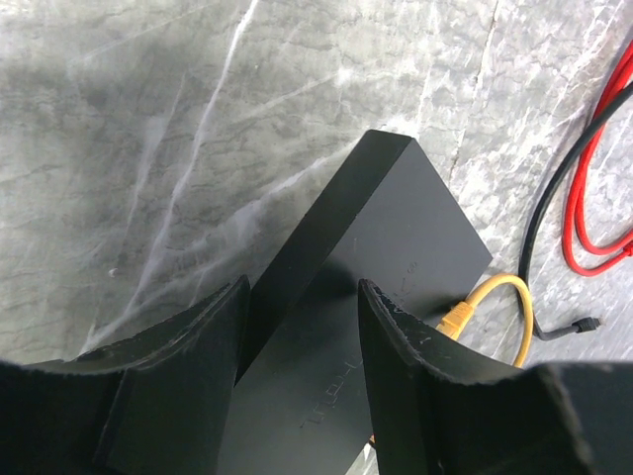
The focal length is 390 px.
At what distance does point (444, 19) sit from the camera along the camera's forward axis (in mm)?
164

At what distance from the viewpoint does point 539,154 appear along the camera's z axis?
245 mm

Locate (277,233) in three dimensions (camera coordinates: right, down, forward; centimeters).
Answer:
(-1.5, -0.3, 15.4)

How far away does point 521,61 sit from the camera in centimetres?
20.3

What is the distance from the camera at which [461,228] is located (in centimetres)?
18.1

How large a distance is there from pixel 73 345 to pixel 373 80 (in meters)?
0.145

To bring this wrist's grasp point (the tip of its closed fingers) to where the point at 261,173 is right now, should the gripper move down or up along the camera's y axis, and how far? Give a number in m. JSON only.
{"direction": "up", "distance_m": 0.042}

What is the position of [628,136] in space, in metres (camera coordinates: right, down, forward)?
(0.256, -0.085, 0.313)

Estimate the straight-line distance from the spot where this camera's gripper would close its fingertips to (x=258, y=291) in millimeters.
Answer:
17

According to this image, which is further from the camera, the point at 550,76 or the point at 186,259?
the point at 550,76

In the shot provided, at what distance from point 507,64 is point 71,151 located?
0.201 meters

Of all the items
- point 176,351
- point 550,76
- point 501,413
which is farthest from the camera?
point 550,76

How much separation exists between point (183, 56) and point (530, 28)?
7.13 inches

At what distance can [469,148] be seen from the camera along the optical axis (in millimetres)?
203

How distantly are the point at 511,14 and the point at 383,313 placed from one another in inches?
6.77

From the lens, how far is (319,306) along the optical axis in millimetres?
145

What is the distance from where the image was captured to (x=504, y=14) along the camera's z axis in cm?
18.4

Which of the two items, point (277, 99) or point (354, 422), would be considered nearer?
point (277, 99)

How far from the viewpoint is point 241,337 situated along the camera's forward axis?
0.146 metres

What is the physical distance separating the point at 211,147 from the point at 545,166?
0.226 meters

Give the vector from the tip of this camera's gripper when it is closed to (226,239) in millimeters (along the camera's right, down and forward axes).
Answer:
(-26, -18, -7)

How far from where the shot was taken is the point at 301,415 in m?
0.160

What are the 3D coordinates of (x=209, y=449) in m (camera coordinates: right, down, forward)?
(-0.029, 0.057, 0.105)

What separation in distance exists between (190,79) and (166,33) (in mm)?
14

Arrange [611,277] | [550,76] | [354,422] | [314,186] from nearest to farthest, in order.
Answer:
[314,186] < [354,422] < [550,76] < [611,277]

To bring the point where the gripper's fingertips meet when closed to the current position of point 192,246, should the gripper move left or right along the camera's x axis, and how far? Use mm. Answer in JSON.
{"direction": "left", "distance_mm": 37}

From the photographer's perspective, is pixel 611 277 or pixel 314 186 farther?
pixel 611 277
